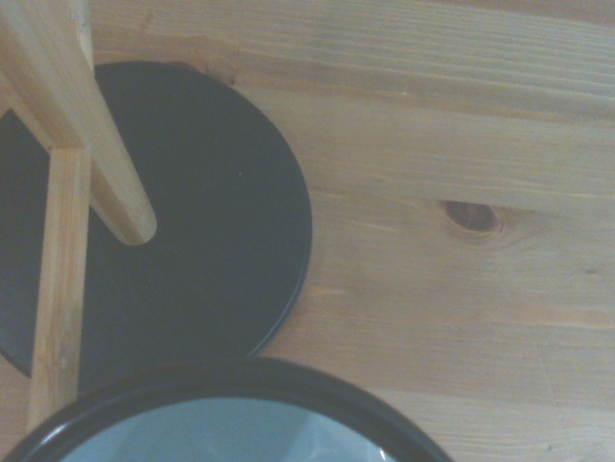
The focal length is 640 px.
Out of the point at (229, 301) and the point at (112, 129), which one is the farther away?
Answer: Looks like the point at (229, 301).
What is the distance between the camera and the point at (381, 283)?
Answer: I'd say 0.300 meters.
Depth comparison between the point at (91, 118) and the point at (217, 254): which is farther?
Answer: It's the point at (217, 254).
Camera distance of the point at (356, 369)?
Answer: I'd say 0.290 meters.
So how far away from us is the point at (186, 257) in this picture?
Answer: Depth: 0.283 meters.
